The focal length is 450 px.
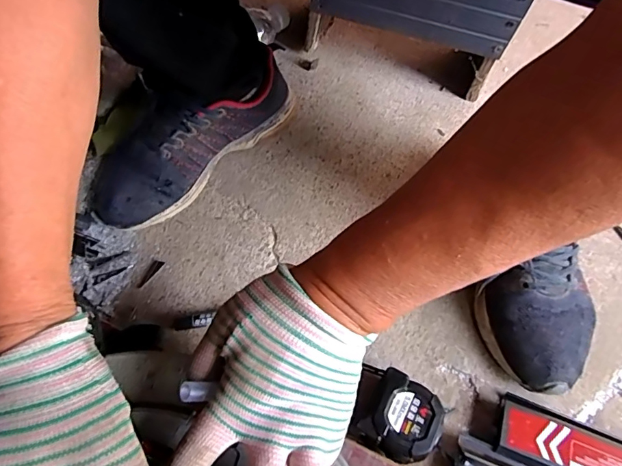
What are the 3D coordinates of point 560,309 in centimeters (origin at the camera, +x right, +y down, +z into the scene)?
(23.9, 7.4, 44.5)

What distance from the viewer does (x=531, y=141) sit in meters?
0.216

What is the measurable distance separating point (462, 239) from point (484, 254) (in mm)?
14

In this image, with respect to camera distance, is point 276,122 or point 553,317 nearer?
point 553,317

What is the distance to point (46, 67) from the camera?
0.224 m

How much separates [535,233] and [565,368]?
0.269 metres

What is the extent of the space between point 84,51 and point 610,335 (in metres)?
0.546

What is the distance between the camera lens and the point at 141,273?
48.0 centimetres

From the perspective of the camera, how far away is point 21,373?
0.686 feet

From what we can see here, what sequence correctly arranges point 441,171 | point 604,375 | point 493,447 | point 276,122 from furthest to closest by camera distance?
point 276,122, point 604,375, point 493,447, point 441,171

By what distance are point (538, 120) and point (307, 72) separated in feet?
1.568

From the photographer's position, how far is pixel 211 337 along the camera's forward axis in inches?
11.52

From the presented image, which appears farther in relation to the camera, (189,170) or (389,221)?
(189,170)

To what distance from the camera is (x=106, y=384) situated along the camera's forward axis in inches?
8.84

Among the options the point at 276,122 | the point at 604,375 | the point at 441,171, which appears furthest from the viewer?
the point at 276,122

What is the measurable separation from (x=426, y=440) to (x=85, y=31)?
1.279 feet

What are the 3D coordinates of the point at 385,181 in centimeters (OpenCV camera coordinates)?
(9.2, -6.4, 57.0)

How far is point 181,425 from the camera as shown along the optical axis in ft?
1.019

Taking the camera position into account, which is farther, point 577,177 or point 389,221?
point 389,221

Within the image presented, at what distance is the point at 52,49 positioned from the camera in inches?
8.87

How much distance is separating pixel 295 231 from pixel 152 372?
237mm

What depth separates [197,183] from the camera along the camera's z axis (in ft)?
1.710

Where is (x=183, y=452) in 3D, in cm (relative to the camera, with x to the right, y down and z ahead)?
(-7.7, 13.2, 25.9)
